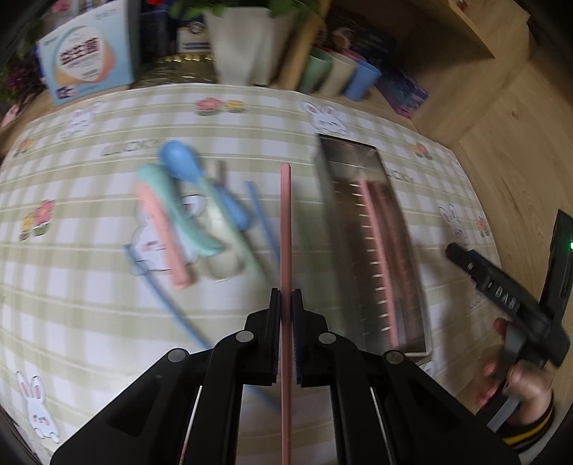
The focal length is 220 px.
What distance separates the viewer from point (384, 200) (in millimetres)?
261

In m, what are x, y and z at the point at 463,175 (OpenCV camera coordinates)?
(0.511, -0.180, 0.460)

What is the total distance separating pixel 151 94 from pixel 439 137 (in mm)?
713

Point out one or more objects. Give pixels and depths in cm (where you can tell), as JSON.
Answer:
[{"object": "pink chopstick", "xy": [285, 229], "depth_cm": 14.8}, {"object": "checked cloth", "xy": [89, 304]}, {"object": "steel tray", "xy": [411, 286], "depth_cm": 21.4}]

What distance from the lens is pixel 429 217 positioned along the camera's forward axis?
1.039 ft

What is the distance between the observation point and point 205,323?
17.5cm

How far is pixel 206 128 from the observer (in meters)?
0.266

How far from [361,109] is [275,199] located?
396 millimetres

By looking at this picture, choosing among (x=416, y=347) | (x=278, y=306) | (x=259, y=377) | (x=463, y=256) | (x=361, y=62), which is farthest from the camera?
(x=361, y=62)

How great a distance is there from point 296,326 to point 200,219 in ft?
0.539

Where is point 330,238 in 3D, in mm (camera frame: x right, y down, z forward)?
(50, 1, 241)

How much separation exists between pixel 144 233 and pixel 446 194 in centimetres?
52.2

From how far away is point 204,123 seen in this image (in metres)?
0.269

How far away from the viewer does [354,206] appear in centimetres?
27.2

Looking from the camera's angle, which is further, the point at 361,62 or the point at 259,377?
the point at 361,62

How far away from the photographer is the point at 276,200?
0.245 m

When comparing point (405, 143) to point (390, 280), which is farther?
point (405, 143)

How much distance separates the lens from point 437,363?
8.31 inches
